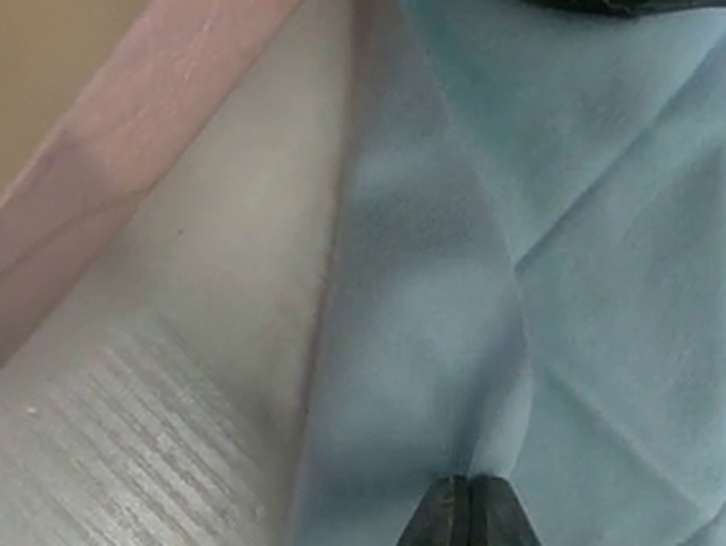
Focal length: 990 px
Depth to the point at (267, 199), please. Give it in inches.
Around 6.1 in
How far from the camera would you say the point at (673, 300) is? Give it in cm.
Around 15.0 cm
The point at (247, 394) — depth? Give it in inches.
Around 6.0 in
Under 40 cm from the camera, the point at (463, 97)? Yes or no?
Yes
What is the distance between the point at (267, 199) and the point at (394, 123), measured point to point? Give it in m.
Around 0.022 m
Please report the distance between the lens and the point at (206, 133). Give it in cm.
Around 15.4 cm
